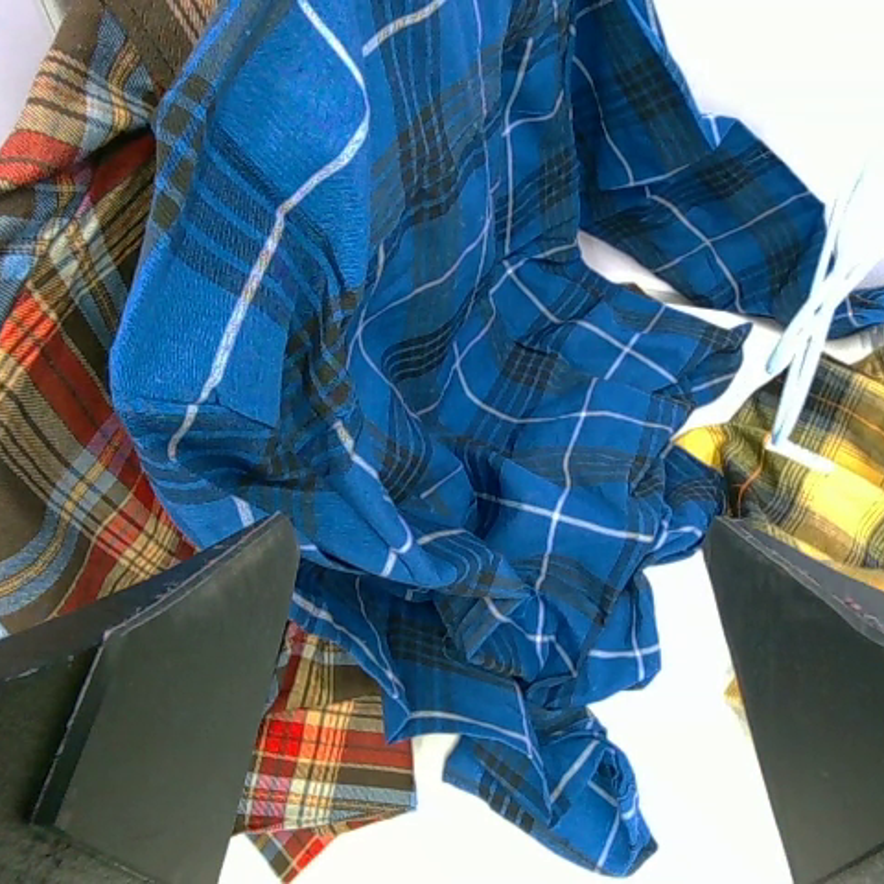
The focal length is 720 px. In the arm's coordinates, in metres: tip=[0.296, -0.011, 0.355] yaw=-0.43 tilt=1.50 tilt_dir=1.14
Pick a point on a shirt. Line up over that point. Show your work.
Shirt: pixel (372, 348)
Where the gripper would land: (500, 824)
Offset right in the picture ≈ -0.072 m
Offset up in the picture ≈ 0.197 m
Picture right, in the arm's axes = (cos(yaw), sin(yaw)) = (cos(-0.43), sin(-0.43)) = (0.909, -0.417)
Picture up, in the arm's axes = (-sin(yaw), cos(yaw)) = (0.417, 0.909)
Move = offset right × picture right + offset up × picture up = -0.072 × (0.909, -0.417) + 0.197 × (0.417, 0.909) = (0.017, 0.209) m
New position = tip + move = (0.296, -0.011) + (0.017, 0.209) = (0.313, 0.198) m
Distance to move = √(0.017² + 0.209²) = 0.210 m
Lined up before the move (within 0.02 m)? 0.210 ≥ 0.02, so no
